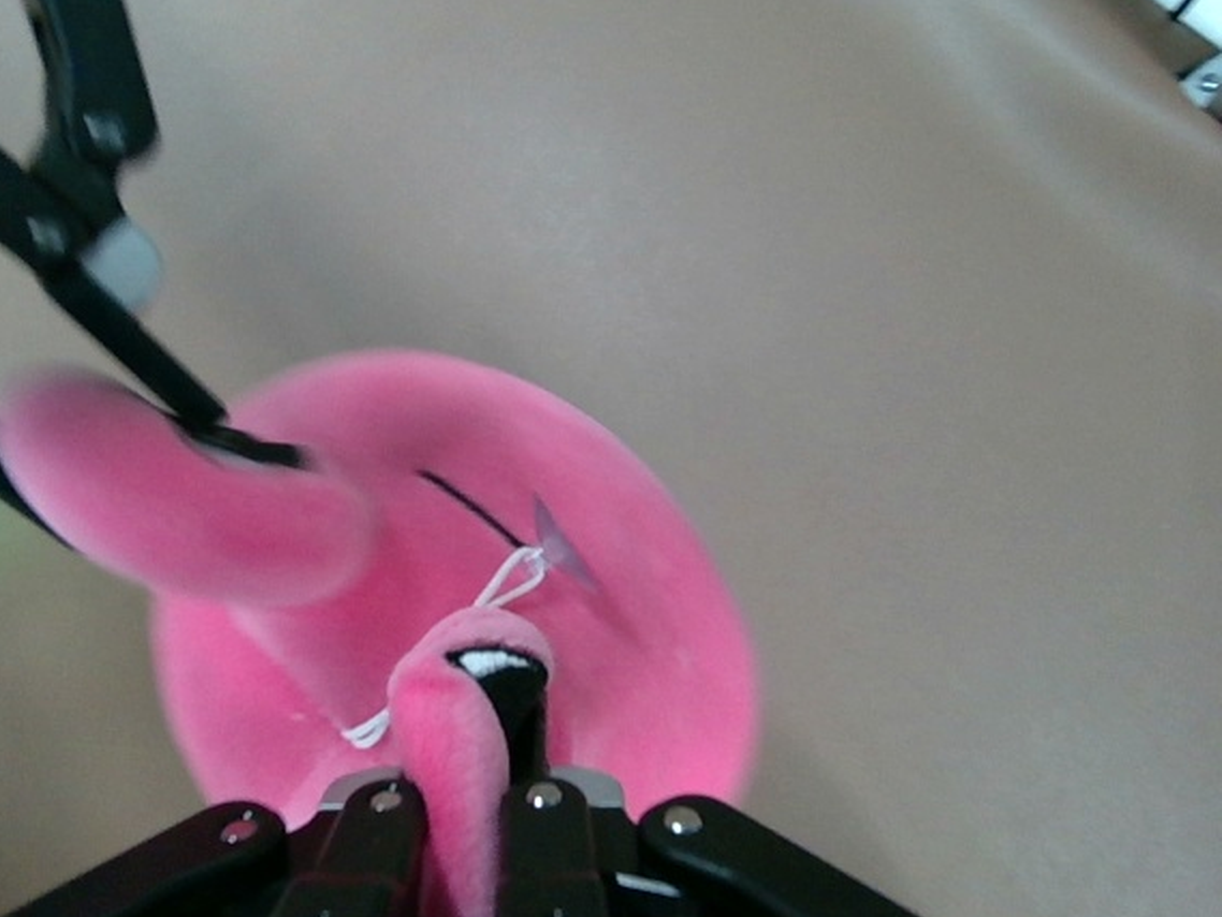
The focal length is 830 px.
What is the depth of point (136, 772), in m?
0.584
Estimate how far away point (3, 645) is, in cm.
64.6
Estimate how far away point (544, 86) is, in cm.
60.7
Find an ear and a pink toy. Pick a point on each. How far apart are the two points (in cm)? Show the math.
Ear: at (183, 520), depth ≈ 15.2 cm
Pink toy: at (464, 512), depth ≈ 19.3 cm
Difference in the image plane ≈ 4.8 cm
Depth difference = 19.3 - 15.2 = 4.1 cm
Distance = √(difference in the image plane² + depth difference²) = √(4.8² + 4.1²) = 6.3 cm
